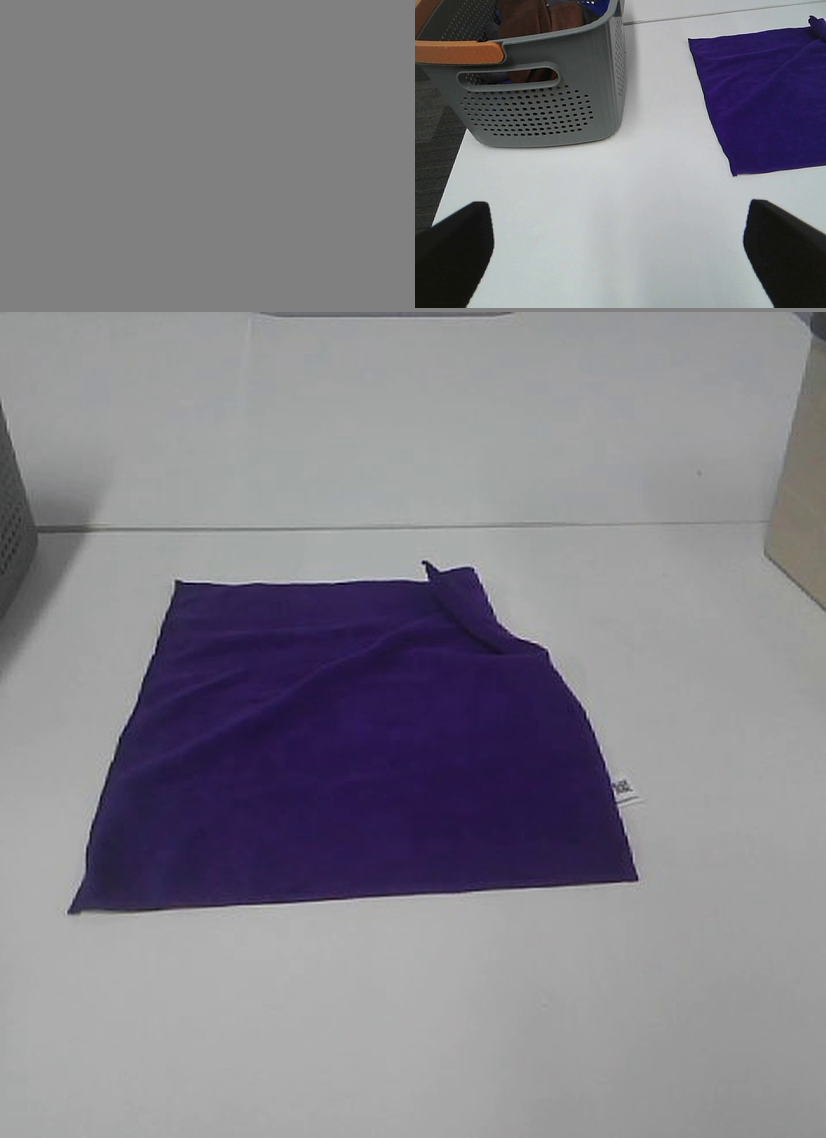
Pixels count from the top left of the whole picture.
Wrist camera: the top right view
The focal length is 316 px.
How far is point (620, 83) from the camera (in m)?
0.48
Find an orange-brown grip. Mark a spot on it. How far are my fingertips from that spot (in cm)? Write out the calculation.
Where the fingertips would meet: pixel (618, 223), depth ≈ 12.1 cm
Orange-brown grip: pixel (457, 52), depth ≈ 33.4 cm
Ahead = object depth − fingertip depth = 33.4 − 12.1 = 21.3 cm
Right of the fingertips ≈ -16.9 cm
Down from the fingertips ≈ -12.3 cm
Distance = √(ahead² + right² + down²) = √(21.3² + (-16.9)² + (-12.3)²) = 29.8 cm
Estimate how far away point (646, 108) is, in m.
0.52
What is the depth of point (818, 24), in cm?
57.0
